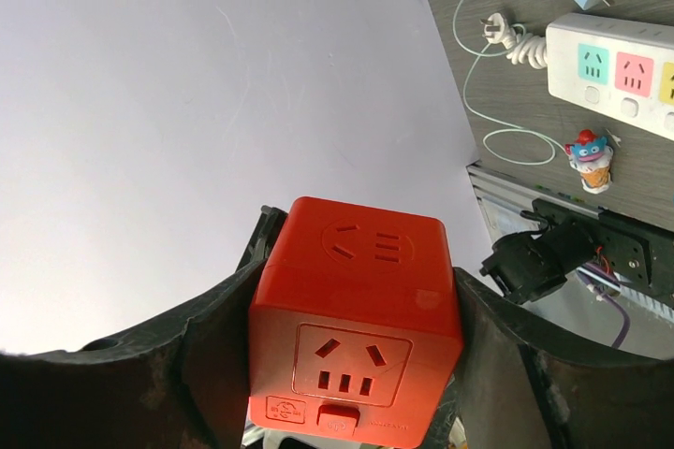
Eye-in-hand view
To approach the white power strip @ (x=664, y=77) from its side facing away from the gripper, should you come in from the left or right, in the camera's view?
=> Right.
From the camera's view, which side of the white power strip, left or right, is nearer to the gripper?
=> Left.
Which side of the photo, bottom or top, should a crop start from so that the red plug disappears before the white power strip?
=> Bottom.
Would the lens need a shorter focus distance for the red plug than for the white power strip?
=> Yes.
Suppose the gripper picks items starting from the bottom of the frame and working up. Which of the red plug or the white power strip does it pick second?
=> The white power strip.
